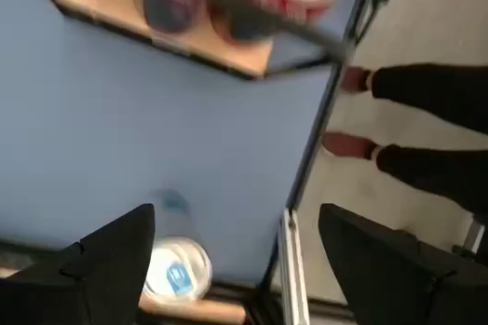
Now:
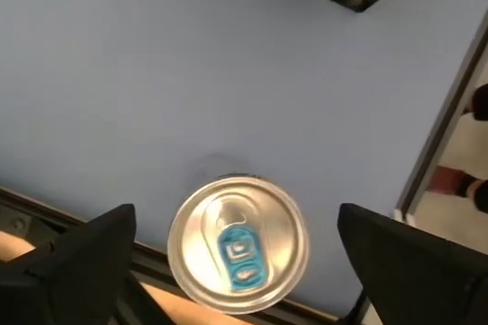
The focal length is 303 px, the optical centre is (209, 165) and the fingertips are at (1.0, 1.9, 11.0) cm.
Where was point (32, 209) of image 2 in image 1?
[28, 250]
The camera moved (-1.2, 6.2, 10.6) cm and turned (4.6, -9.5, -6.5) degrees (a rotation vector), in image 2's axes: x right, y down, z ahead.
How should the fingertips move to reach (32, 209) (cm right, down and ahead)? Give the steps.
In image 1: (28, 250)
Lens distortion: small
Corrected for the turn = (28, 250) rotated by (-4.6, 9.5, 6.5) degrees = (78, 251)
Shift in x = 78 - 32 = 46 px
Pixels from centre = 78 - 209 = -131 px
Depth = (focal length * move right - pixels from centre * move ahead) / shift = (303 * (-1.2) - (-131) * 10.6) / 46 = (-363.6 - (-1388.6)) / 46 = 1025 / 46 = 22.3 cm
Right of the camera ~ -13.2 cm
Down from the camera ~ 3.3 cm
From the fingertips = (right, down, depth) - fingertips = (-13.2, 3.3, 22.3) - (1.0, 1.9, 11.0) = (-14.2, 1.4, 11.3) cm
Is that point where the fingertips would close? no
